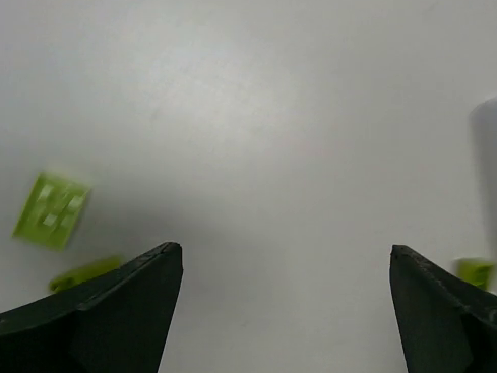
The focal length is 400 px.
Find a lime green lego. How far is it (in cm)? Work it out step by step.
Position in the image: (56, 201)
Edge pixels: (38, 243), (66, 179)
Span in the image = sqrt((66 - 38)^2 + (243 - 179)^2) = 70 px
Actual span: about 5.1 cm
Distance from the camera = focal length * actual span / span in the image = 400 * 5.1 / 70 = 29.1 cm
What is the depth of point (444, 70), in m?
0.404
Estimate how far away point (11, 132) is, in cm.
27.6
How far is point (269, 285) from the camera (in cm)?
36.7
